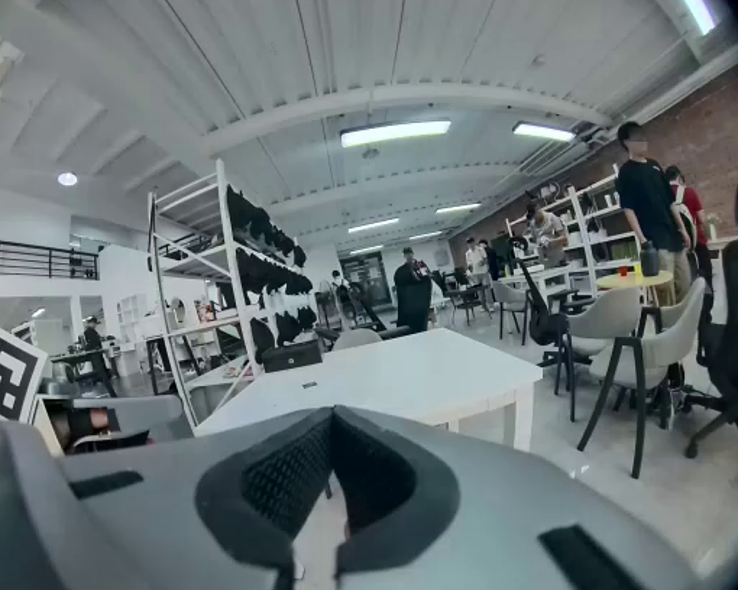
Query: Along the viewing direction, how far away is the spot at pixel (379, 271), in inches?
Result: Around 180 inches
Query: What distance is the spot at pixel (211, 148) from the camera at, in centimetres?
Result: Around 155 centimetres
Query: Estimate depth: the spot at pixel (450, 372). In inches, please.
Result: Around 20 inches
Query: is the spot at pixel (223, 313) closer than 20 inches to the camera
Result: Nope
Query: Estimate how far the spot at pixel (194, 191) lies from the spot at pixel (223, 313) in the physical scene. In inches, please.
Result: Around 33 inches
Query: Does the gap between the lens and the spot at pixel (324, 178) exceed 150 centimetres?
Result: Yep
